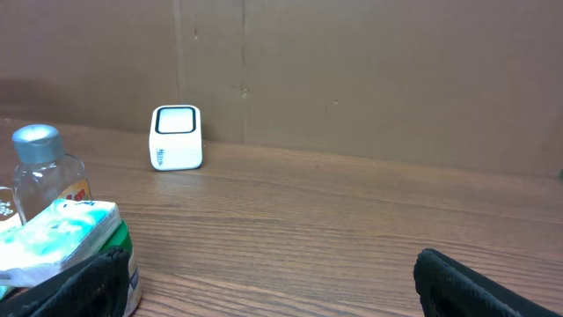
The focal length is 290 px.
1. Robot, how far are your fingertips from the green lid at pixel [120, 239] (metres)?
about 0.204 m
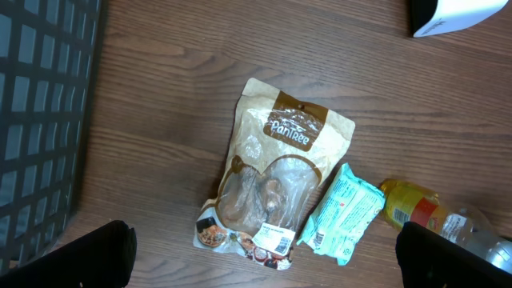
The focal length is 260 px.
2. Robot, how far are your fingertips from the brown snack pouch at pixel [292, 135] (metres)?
about 0.245 m
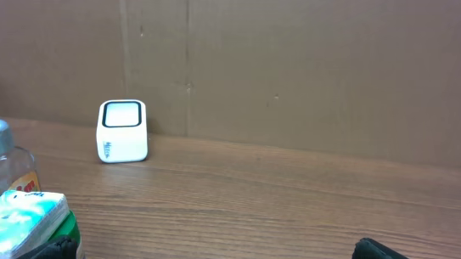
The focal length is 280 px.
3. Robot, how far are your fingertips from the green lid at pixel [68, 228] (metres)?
about 0.204 m
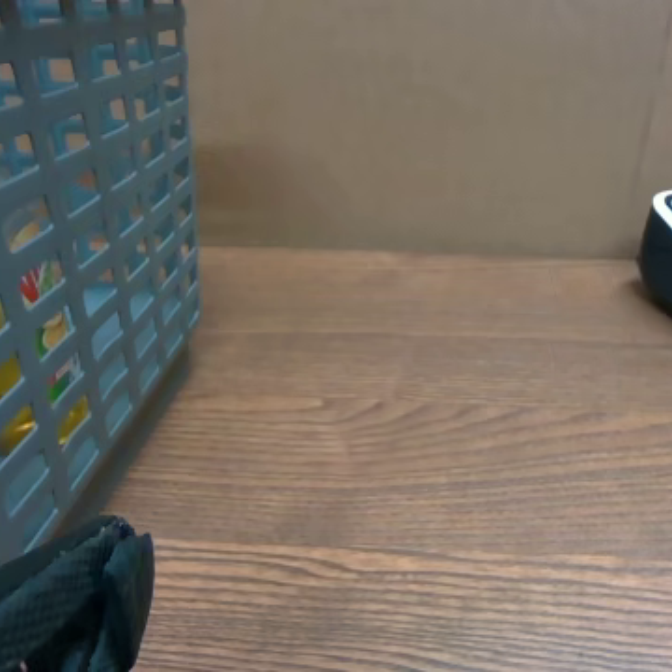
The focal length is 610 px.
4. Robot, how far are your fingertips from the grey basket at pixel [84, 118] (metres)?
about 0.239 m
